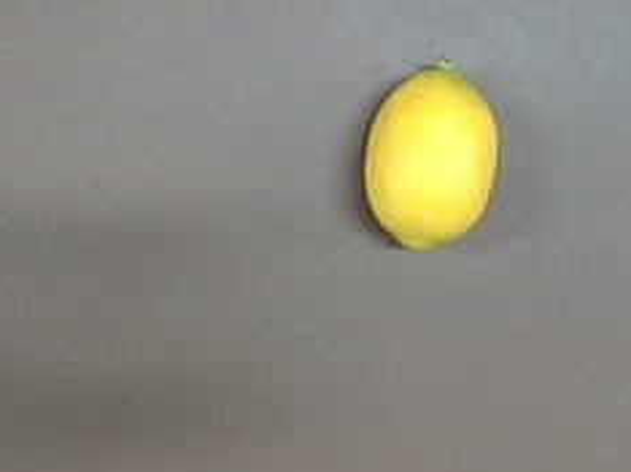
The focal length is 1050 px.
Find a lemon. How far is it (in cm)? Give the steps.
Pixel: (435, 133)
Opposite edges: (376, 215), (486, 105)
Size in pixels = sqrt((486 - 376)^2 + (215 - 105)^2) = 156 px
Real size: about 7.4 cm
Depth = focal length * real size / size in pixels = 1050 * 7.4 / 156 = 49.8 cm
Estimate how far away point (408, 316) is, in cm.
56.5
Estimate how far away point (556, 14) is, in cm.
53.6
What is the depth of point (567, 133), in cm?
54.7
